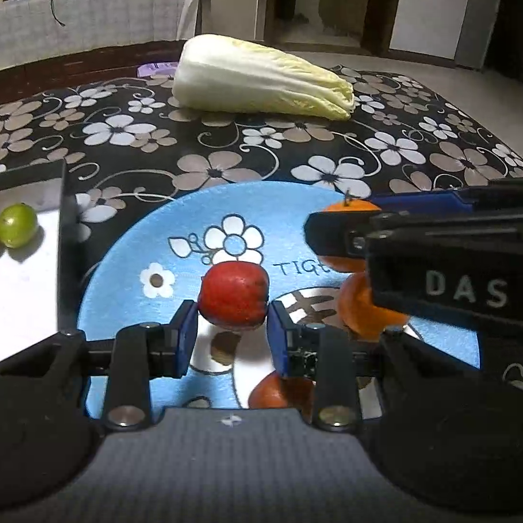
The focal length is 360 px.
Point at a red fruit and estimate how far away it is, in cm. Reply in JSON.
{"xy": [233, 293], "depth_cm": 14.5}
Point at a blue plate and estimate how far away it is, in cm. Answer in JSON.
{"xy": [129, 280], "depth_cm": 19.1}
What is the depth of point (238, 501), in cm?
4.1
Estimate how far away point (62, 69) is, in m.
1.46
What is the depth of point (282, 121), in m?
0.39
